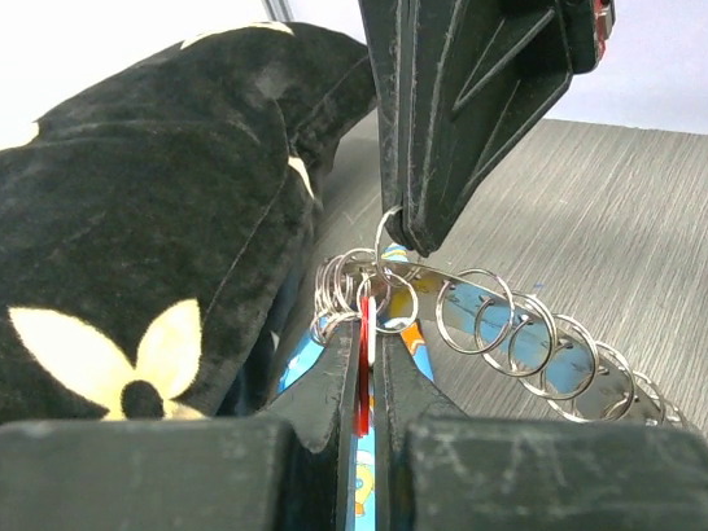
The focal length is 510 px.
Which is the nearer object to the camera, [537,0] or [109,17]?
[537,0]

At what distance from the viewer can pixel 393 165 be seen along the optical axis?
0.457ft

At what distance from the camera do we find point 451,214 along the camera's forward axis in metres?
0.144

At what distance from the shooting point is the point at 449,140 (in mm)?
138

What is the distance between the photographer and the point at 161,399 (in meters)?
0.310

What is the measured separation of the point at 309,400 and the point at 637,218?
1.498ft

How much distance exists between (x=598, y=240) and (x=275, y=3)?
2.130 feet

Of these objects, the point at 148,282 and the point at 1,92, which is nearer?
the point at 148,282

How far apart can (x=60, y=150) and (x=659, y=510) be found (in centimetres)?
41.0

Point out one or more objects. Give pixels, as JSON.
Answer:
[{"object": "keyring", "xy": [527, 342]}, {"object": "thin red key", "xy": [365, 382]}]

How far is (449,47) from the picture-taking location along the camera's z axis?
5.03 inches

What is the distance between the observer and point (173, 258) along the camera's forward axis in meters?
0.342

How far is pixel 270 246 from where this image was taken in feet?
1.286

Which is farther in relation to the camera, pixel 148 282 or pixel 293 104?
pixel 293 104

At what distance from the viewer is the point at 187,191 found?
37.0 centimetres

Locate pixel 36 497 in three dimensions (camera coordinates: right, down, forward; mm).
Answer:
(-20, 14, 31)

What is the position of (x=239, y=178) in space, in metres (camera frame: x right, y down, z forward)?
(-0.088, -0.067, 0.397)

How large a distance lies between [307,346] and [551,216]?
26.7cm
